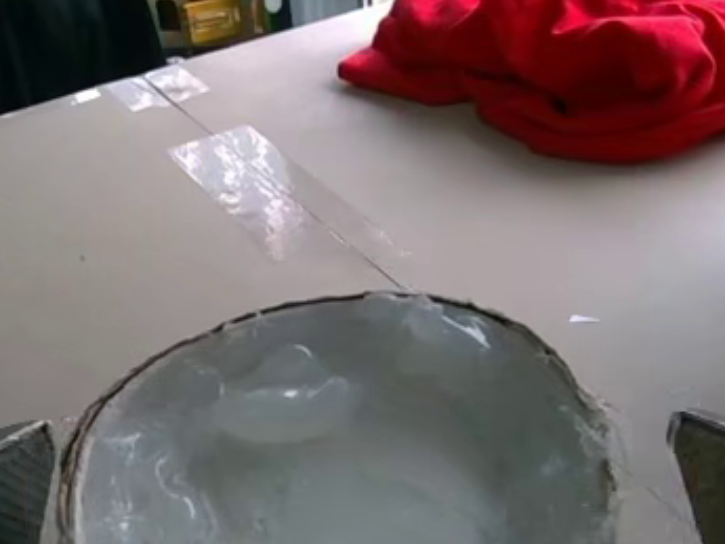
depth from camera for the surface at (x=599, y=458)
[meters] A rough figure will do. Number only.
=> 0.08
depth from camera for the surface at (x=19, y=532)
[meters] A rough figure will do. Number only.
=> 0.08
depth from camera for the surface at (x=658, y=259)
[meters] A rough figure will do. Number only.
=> 0.39
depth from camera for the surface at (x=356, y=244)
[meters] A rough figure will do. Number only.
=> 0.42
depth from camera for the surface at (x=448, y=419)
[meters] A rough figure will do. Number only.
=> 0.09
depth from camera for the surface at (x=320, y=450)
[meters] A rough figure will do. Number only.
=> 0.09
